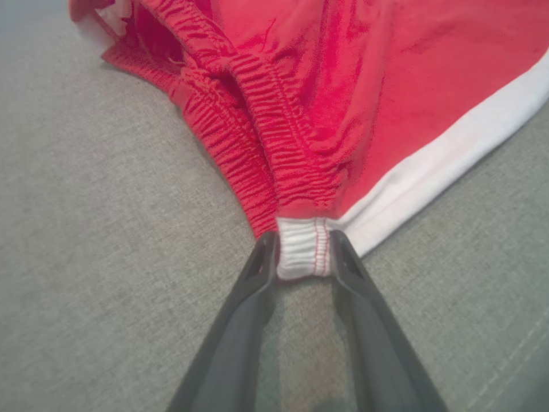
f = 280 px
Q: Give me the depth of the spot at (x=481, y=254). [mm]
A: 103mm.
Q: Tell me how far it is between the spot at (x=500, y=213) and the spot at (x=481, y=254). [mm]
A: 23mm.
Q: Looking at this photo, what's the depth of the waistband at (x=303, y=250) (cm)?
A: 9.6cm.
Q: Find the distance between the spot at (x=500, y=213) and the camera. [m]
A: 0.110m.
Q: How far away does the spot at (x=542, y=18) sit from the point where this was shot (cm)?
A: 16.3cm.
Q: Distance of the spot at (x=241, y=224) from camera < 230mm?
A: Yes.
